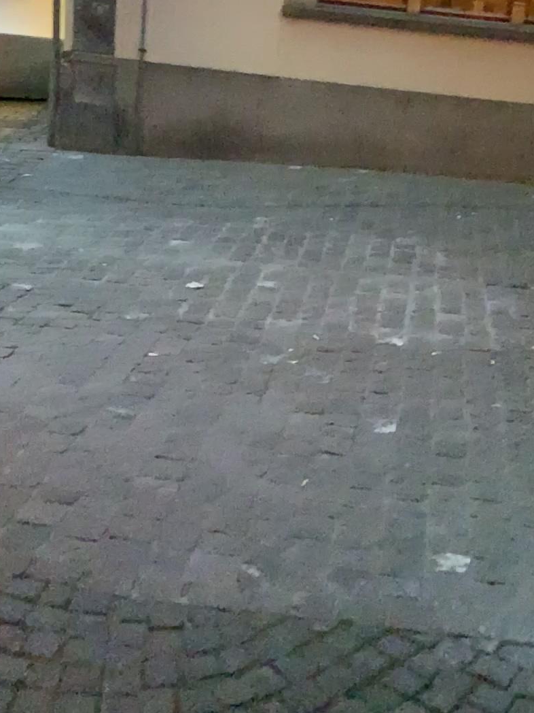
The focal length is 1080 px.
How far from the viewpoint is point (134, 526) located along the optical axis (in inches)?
107

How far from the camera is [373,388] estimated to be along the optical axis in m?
3.70

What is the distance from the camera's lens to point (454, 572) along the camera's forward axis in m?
2.60

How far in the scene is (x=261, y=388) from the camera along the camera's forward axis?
3.66 m

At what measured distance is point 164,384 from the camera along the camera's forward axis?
3634 millimetres

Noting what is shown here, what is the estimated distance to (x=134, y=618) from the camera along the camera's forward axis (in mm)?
2358

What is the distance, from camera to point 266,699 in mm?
2137

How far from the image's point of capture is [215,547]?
2.66m

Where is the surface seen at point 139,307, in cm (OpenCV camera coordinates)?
(-51, -20, 440)

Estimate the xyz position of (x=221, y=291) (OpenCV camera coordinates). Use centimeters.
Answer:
(-20, -28, 468)

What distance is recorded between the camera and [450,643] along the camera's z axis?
2334mm
